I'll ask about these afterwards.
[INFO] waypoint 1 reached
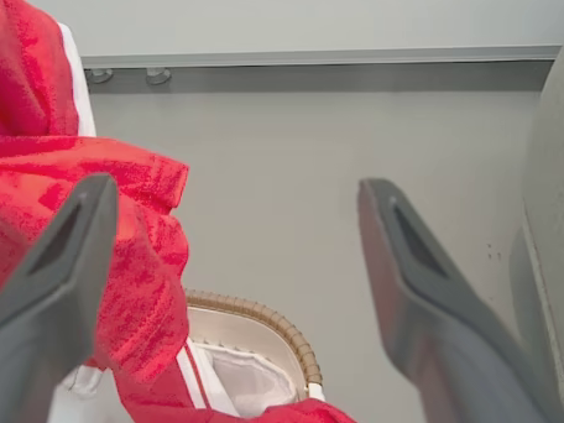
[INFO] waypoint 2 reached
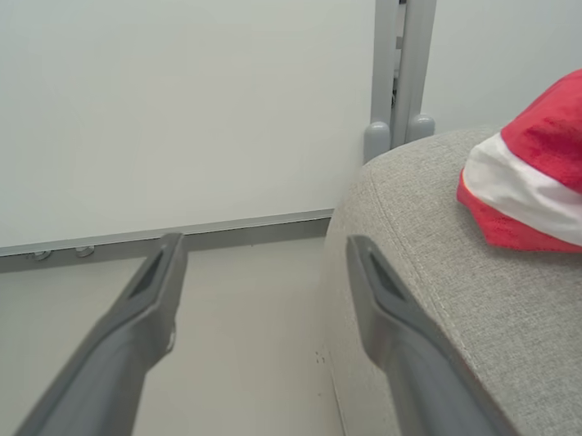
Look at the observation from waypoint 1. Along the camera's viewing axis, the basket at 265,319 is 44.5 cm out.
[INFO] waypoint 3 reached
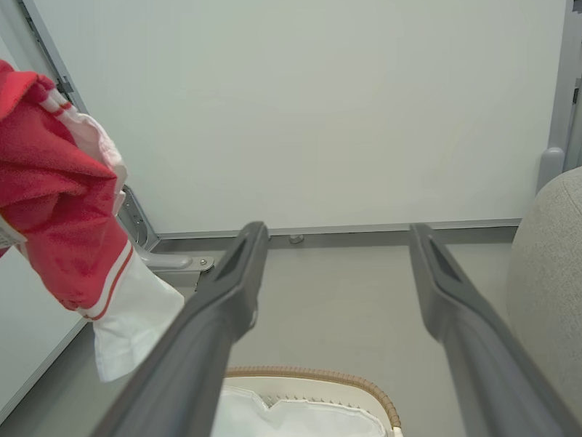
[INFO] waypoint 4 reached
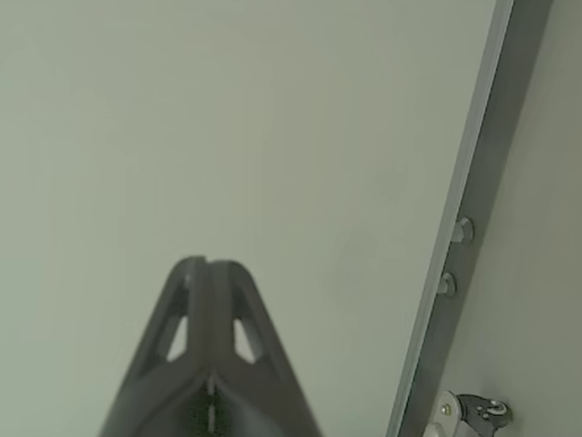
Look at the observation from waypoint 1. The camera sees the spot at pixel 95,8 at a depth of 80.0 cm.
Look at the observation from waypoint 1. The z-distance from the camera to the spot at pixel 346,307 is 63.5 cm.
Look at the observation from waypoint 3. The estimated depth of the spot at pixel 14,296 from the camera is 68.5 cm.
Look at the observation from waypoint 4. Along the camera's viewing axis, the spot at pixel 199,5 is 69.5 cm out.
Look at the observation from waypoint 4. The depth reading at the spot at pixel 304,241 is 87.4 cm.
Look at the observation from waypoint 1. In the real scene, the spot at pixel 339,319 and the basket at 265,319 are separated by 19.7 cm, point to point.
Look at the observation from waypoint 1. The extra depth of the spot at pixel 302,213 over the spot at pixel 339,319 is 10.5 cm.
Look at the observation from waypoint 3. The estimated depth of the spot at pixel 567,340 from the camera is 29.9 cm.
